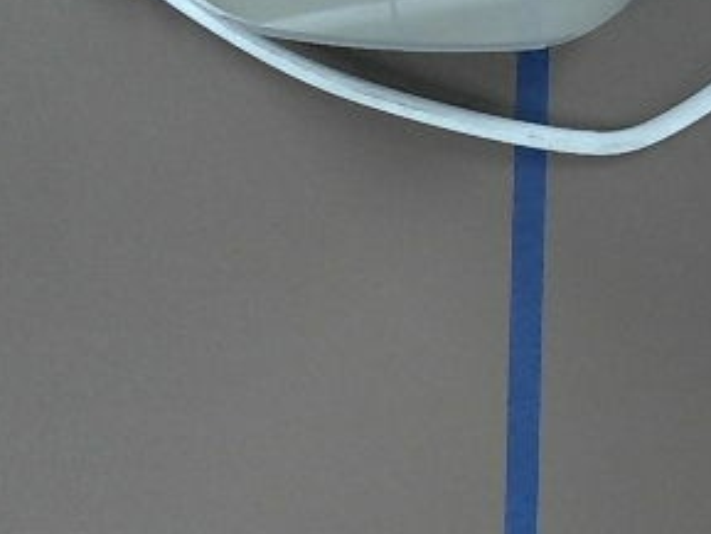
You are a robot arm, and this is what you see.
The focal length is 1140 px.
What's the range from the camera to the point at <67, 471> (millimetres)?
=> 360 millimeters
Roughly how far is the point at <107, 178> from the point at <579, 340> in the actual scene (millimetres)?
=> 152 millimeters
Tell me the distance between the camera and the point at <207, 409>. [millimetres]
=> 357 millimeters
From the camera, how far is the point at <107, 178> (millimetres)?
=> 361 millimeters
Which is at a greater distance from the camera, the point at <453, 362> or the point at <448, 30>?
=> the point at <453, 362>
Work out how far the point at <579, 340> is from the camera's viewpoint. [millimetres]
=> 347 millimeters
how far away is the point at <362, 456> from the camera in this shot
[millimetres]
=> 352 millimeters
